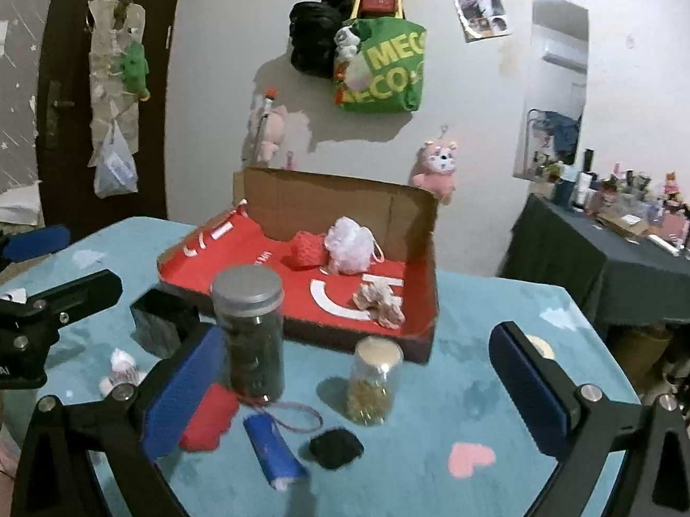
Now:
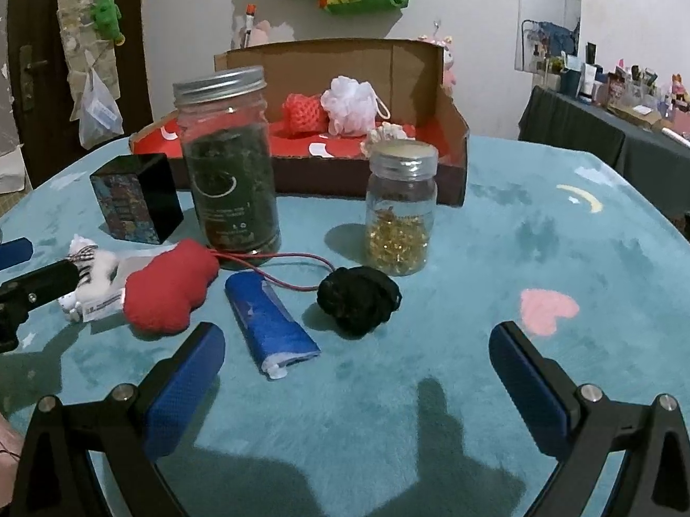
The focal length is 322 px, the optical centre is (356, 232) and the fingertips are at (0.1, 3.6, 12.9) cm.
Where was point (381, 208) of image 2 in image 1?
[360, 379]
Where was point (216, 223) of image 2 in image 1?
[239, 379]
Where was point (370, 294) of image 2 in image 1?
[343, 451]
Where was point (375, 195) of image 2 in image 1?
[357, 366]
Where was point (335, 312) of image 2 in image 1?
[319, 455]
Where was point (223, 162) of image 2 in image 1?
[250, 350]
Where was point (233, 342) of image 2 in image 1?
[251, 462]
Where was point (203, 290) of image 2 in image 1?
[228, 421]
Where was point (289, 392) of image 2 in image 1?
[286, 499]
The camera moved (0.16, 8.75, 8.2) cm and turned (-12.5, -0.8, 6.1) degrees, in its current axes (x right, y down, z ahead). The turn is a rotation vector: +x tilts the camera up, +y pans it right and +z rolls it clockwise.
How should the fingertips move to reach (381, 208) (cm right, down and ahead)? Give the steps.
Match in image 1: (360, 379)
Lens distortion: too large to triangulate
Depth ≈ 18.8 cm
Right of the camera = (x - centre x) · depth / focal length = (381 - 356) · 18.8 / 322 = 1.5 cm
Down from the camera = (y - centre y) · depth / focal length = (208 - 232) · 18.8 / 322 = -1.4 cm
From the fingertips = (right, down, depth) - fingertips = (1.5, -1.4, 18.8) - (0.1, 3.6, 12.9) = (1.4, -5.0, 5.9) cm
If I closed now, would that point be between the fingertips? no
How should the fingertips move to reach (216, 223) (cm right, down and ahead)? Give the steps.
Match in image 1: (239, 379)
Lens distortion: too large to triangulate
Depth ≈ 18.8 cm
Right of the camera ≈ -8.7 cm
Down from the camera ≈ -0.6 cm
From the fingertips = (right, down, depth) - fingertips = (-8.7, -0.6, 18.8) - (0.1, 3.6, 12.9) = (-8.8, -4.2, 5.9) cm
If I closed now, would that point be between the fingertips? no
